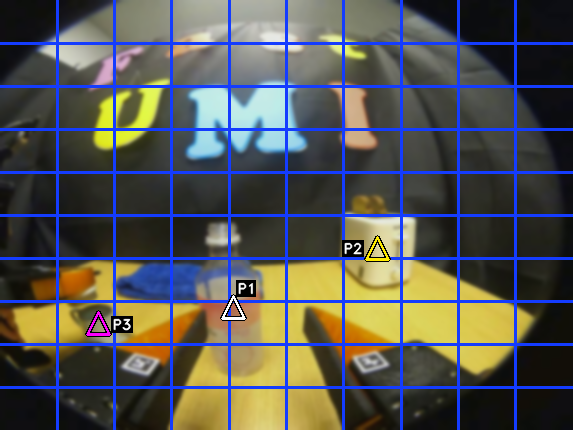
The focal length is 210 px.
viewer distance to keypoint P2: 37 cm
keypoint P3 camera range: 13 cm
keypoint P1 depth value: 15 cm
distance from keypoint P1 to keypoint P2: 31 cm
